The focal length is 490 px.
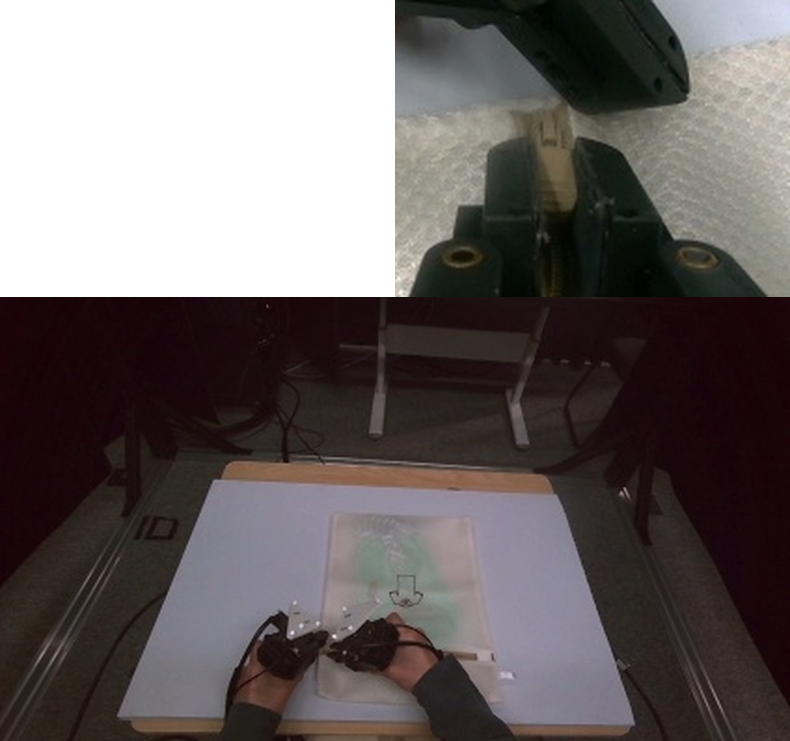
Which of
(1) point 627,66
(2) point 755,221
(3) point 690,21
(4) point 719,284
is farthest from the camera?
(3) point 690,21

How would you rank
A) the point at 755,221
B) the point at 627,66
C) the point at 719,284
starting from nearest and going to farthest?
the point at 719,284, the point at 627,66, the point at 755,221

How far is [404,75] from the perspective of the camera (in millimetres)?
127

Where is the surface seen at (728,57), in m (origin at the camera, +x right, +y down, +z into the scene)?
(0.035, -0.024, 0.138)

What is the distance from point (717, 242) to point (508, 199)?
59 mm

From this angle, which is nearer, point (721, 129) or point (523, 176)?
point (523, 176)

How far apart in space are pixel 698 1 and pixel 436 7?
0.305 ft

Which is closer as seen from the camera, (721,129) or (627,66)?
(627,66)

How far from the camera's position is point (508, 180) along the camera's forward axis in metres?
0.08

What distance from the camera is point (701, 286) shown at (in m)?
0.07

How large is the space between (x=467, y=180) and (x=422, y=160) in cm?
1.2

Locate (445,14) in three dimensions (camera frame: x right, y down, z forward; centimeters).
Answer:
(-2.6, -2.3, 8.3)

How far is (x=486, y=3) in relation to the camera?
0.271 ft

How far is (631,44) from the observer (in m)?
0.10

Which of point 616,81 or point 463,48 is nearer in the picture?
point 616,81

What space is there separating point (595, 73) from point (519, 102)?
3.1 centimetres

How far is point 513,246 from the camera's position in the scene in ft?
0.24

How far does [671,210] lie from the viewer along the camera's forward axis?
4.72 inches

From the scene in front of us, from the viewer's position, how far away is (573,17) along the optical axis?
0.09 metres

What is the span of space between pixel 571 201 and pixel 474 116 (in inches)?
1.73

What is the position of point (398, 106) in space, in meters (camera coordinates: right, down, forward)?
(-0.052, -0.011, 0.123)

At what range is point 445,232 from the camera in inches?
4.21
